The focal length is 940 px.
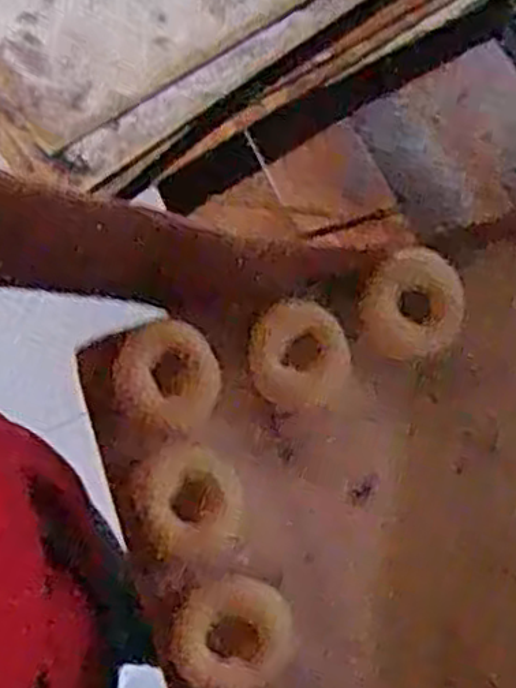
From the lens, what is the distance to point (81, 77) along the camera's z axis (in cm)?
104.1

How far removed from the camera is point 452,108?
112.0 cm

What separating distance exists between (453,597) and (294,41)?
2.279 feet

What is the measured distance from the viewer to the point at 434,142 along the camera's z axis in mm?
1102

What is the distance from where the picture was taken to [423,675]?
579 mm

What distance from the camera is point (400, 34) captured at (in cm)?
108.5

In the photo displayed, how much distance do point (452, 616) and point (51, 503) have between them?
260 millimetres

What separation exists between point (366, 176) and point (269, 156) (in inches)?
4.66

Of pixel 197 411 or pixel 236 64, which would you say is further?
pixel 236 64

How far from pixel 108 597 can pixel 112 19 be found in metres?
0.715

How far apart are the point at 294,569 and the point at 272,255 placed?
0.200 meters

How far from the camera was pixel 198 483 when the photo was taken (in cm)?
59.5

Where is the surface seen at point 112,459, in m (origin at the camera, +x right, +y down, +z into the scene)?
(-0.090, 0.072, 0.596)

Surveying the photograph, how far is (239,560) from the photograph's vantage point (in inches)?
23.21

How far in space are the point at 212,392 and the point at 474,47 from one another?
69.1 centimetres

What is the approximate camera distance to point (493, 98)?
1.106 meters

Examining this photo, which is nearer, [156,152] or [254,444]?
[254,444]

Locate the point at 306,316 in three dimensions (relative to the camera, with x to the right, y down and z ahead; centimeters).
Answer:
(3.2, -1.8, 60.4)

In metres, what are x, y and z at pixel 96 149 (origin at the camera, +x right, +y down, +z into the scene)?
(-0.174, -0.210, 1.036)

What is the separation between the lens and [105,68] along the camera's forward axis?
3.443 feet

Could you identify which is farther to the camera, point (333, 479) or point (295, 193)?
point (295, 193)
